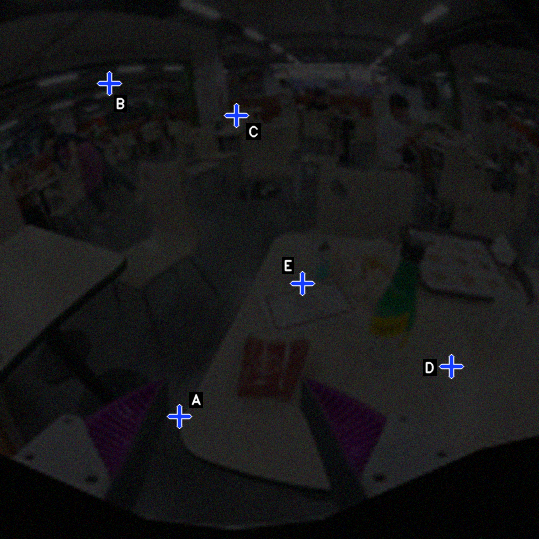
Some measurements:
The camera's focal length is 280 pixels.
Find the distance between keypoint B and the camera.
5.053 metres
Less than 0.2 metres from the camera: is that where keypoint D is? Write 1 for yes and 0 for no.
0
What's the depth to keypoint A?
1.061 metres
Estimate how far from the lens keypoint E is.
0.576 metres
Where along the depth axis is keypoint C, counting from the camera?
4.873 metres
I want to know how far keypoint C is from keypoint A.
5.330 metres
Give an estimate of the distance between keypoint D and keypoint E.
0.347 metres
